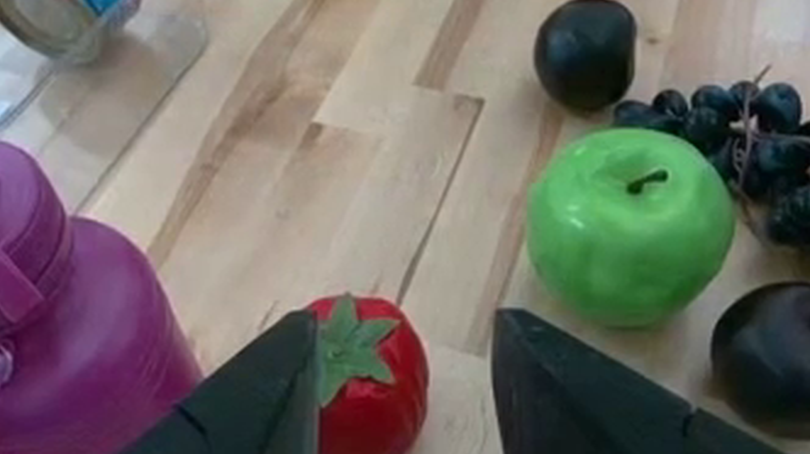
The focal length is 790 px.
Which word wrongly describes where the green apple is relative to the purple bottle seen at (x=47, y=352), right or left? left
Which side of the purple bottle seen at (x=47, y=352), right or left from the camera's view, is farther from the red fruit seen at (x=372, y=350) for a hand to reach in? left
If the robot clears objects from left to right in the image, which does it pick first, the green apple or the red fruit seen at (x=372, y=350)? the red fruit
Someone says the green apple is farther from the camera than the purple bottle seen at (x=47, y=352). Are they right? yes
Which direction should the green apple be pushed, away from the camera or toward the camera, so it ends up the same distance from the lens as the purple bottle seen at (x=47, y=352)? toward the camera
